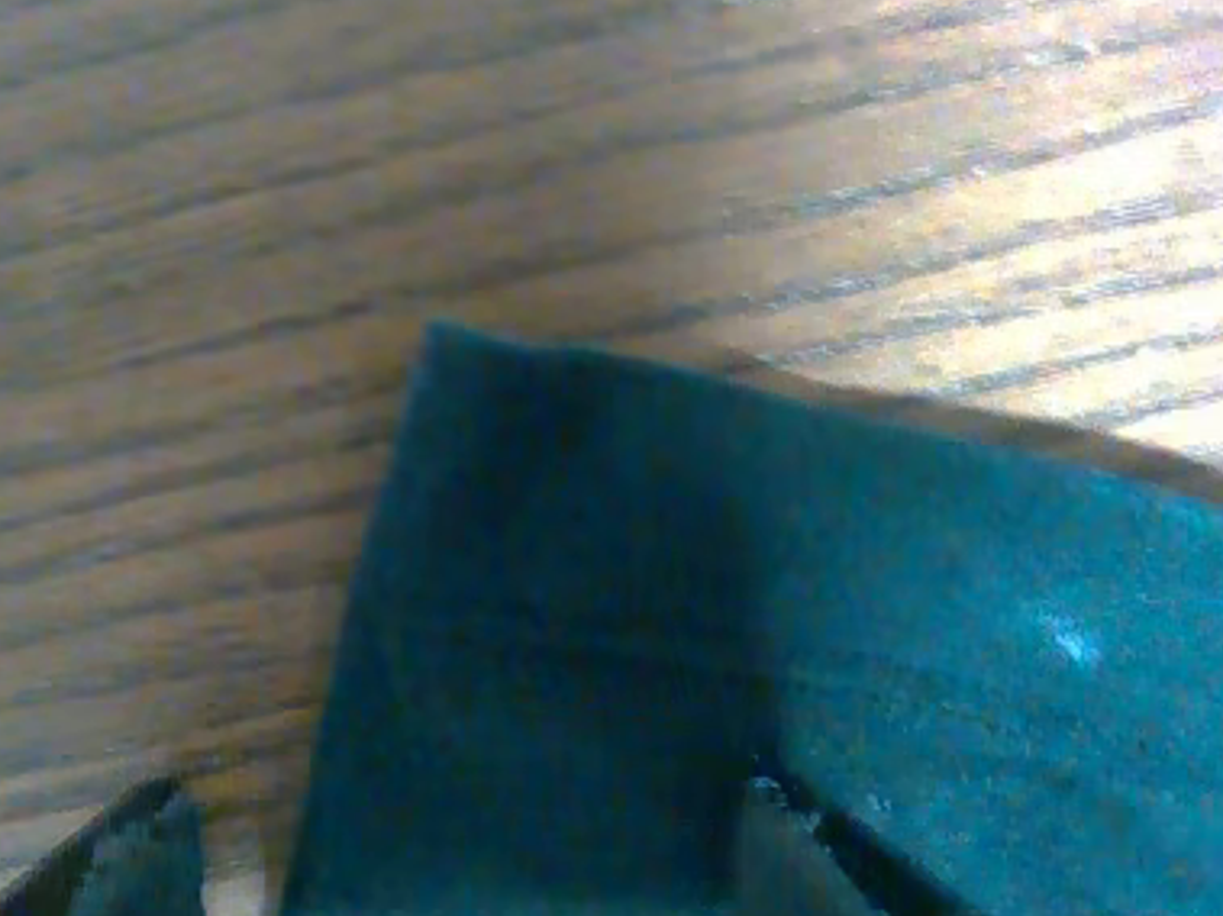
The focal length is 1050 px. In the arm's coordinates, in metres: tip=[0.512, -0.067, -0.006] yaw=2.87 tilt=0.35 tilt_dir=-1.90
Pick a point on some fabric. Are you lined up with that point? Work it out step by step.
Fabric: at (1143, 714)
Spot straight below the gripper: (462, 821)
Error right in the picture ≈ 0.062 m
Error up in the picture ≈ 0.011 m
Picture right, in the arm's axes = (cos(yaw), sin(yaw)) = (cos(2.87), sin(2.87)) = (-0.963, 0.268)
Picture up, in the arm's axes = (-sin(yaw), cos(yaw)) = (-0.268, -0.963)
Move = error right · picture right + error up · picture up = 0.062 · (-0.963, 0.268) + 0.011 · (-0.268, -0.963) = (-0.063, 0.006) m
New position = tip + move = (0.512, -0.067) + (-0.063, 0.006) = (0.449, -0.061) m
Distance to move = √((-0.063)² + 0.006²) = 0.063 m
Lined up (within 0.02 m)? 0.063 ≥ 0.02, so no
